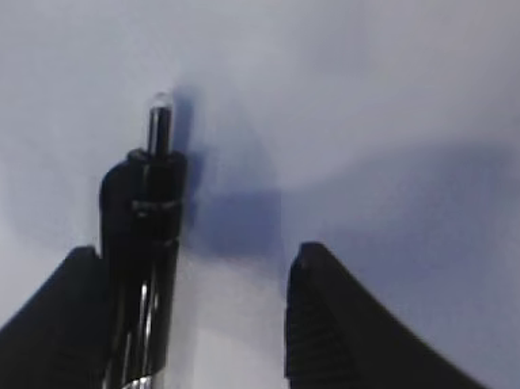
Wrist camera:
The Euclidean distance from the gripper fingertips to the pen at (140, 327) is 1.7 centimetres.
